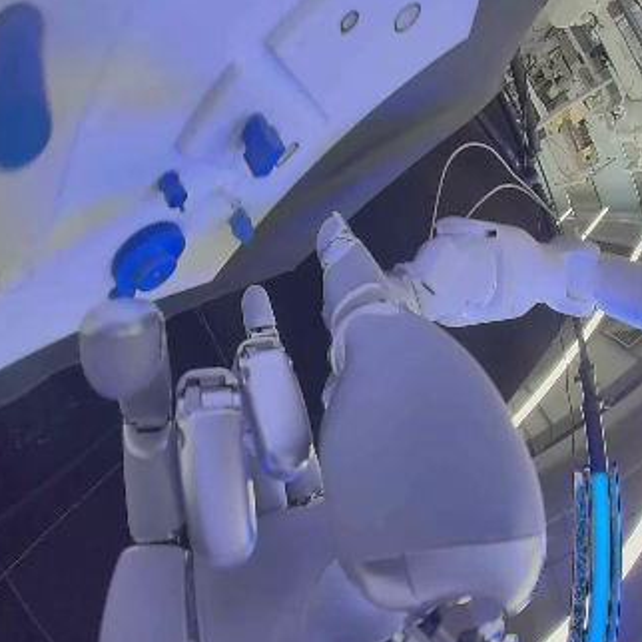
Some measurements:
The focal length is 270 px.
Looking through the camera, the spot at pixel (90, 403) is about 53.4 cm away.
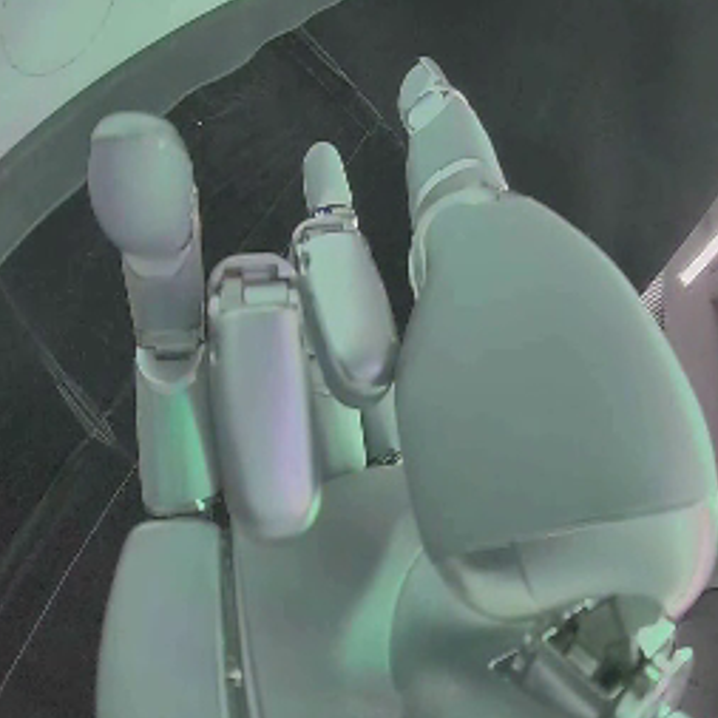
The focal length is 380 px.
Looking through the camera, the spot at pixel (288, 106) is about 77.3 cm away.
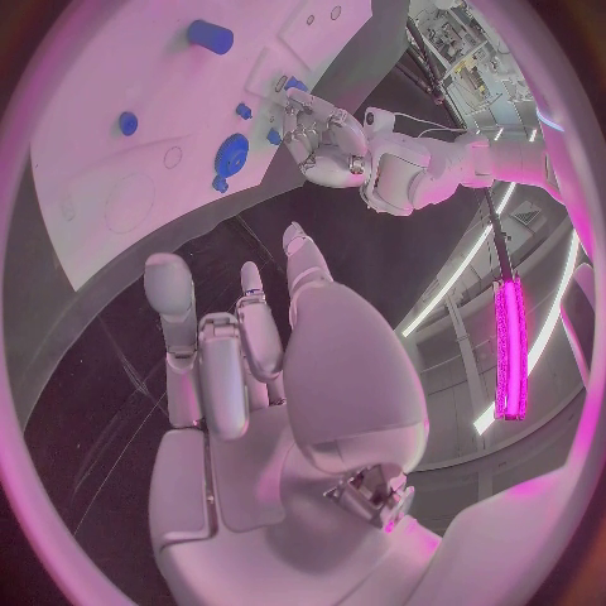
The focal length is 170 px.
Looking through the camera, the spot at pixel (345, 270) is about 110.2 cm away.
